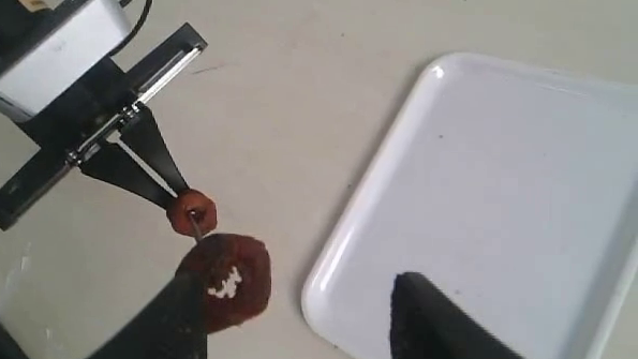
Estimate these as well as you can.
how far from the white tray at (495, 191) are the gripper tips right now
Round it. Answer in a sentence.
Answer:
I estimate 31 centimetres.
